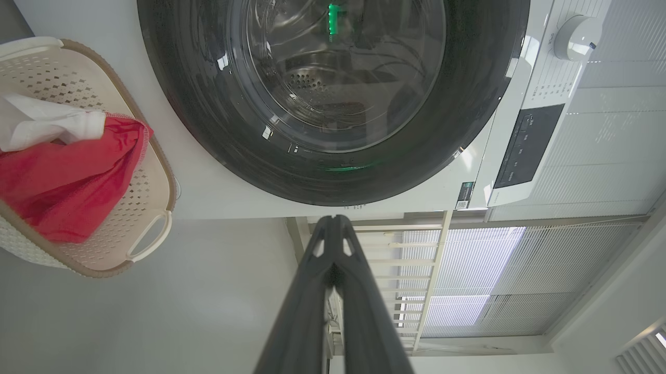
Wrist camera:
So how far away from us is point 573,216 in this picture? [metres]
approx. 1.651 m
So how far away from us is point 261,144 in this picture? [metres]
approx. 0.429 m
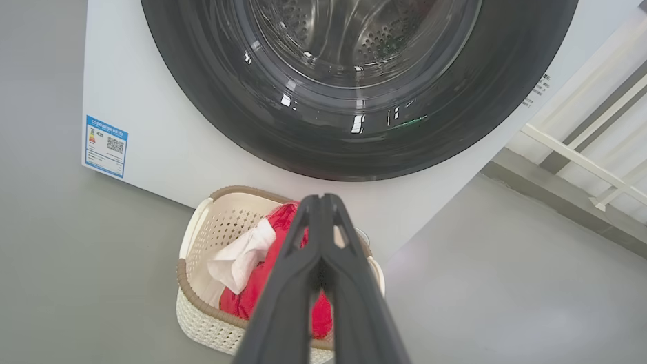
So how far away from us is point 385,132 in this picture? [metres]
approx. 0.462 m
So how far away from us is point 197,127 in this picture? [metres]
approx. 0.512 m
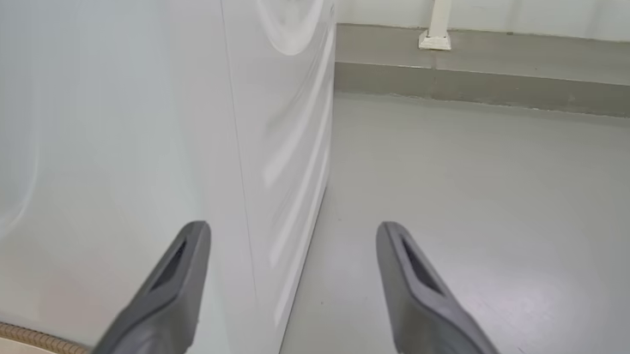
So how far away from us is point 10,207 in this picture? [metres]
approx. 0.261 m
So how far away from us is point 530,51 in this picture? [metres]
approx. 0.987 m
